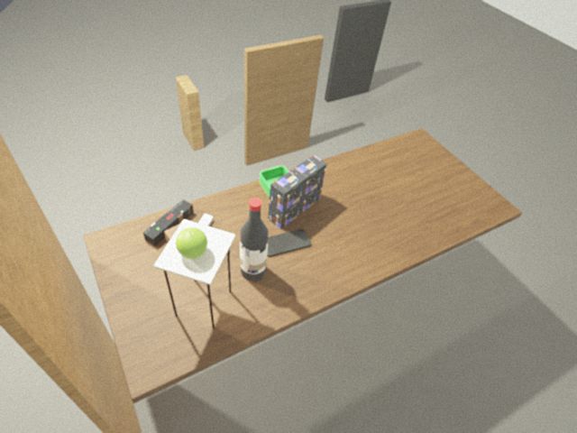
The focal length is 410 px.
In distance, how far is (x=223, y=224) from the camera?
1348 mm

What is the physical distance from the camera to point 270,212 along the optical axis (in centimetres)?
134.3

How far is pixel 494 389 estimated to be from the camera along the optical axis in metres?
1.835

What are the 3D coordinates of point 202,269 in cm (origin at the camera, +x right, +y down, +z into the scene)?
(-19.5, 12.0, 92.8)

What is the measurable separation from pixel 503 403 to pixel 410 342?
0.451m

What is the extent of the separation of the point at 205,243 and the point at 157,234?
1.285 feet

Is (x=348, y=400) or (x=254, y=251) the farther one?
(x=348, y=400)

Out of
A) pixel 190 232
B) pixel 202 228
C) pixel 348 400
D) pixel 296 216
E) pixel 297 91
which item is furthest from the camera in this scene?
pixel 297 91

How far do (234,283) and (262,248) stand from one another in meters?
0.170

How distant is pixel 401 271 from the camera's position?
1.291 m

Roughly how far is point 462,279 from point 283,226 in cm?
132.7

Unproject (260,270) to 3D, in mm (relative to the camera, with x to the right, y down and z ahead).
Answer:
(-82, 155, 1178)

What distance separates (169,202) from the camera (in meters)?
2.422

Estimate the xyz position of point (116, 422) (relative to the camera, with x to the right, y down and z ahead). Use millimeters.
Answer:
(-465, 558, 1107)

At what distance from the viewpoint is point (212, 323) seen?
3.540ft

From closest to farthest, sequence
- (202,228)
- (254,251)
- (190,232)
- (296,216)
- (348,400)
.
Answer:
(190,232) → (202,228) → (254,251) → (296,216) → (348,400)

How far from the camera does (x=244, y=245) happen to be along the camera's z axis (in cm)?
109.6

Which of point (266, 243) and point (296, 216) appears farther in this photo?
point (296, 216)

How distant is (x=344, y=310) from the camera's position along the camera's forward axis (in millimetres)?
2037

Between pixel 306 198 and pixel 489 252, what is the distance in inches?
59.48

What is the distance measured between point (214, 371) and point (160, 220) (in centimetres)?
83.6

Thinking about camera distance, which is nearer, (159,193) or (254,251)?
(254,251)

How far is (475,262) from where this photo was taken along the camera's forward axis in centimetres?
231.0
